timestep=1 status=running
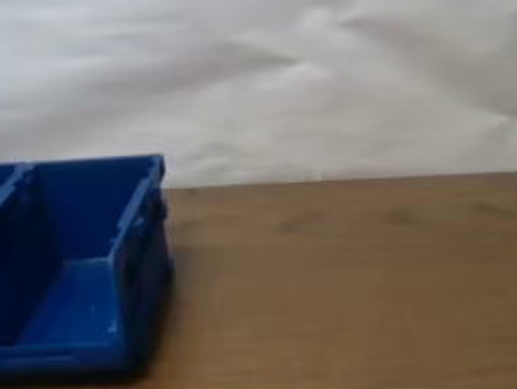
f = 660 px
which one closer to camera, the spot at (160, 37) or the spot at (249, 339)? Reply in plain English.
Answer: Looks like the spot at (249, 339).
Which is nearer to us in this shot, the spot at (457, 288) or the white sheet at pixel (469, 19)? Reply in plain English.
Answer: The spot at (457, 288) is nearer the lens.
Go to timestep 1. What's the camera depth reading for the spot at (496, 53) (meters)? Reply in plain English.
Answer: The spot at (496, 53) sits about 0.562 m away.
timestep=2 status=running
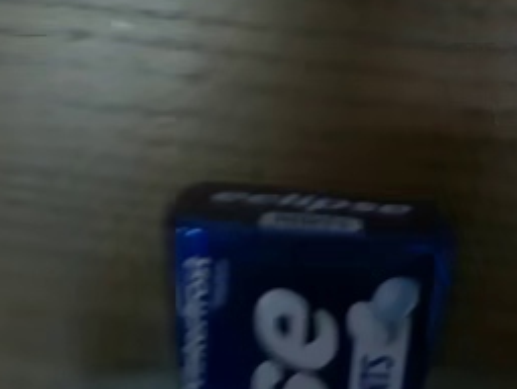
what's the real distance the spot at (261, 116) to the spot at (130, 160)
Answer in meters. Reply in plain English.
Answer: Close to 0.022 m.
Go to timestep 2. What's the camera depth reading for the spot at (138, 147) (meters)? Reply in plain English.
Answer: Estimated at 0.108 m.
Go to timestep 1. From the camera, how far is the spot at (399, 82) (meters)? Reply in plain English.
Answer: 0.571 m, roughly.
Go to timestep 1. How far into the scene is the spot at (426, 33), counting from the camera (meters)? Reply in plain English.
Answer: Its depth is about 0.554 m.
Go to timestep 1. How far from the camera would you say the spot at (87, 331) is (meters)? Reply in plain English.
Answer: Its depth is about 0.422 m.
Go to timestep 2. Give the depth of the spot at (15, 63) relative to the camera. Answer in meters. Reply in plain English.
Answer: Estimated at 0.107 m.
